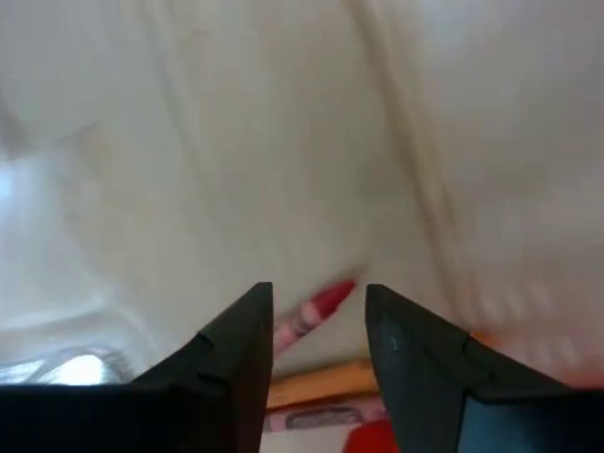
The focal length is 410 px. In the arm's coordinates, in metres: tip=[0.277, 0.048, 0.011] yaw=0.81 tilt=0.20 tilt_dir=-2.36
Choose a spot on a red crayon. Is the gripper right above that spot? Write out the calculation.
Red crayon: at (315, 310)
Spot straight below the gripper: (329, 269)
Error right in the picture ~ -0.004 m
Error up in the picture ~ -0.012 m
Picture right, in the arm's axes = (cos(yaw), sin(yaw)) = (cos(0.81), sin(0.81)) = (0.689, 0.724)
Picture up, in the arm's axes = (-sin(yaw), cos(yaw)) = (-0.724, 0.689)
Move = error right * picture right + error up * picture up = -0.004 * (0.689, 0.724) + (-0.012) * (-0.724, 0.689) = (0.006, -0.011) m
New position = tip + move = (0.277, 0.048) + (0.006, -0.011) = (0.283, 0.037) m
Distance to move = sqrt(0.006**2 + (-0.011)**2) = 0.013 m
Lined up (within 0.02 m)? 0.013 < 0.02, so yes
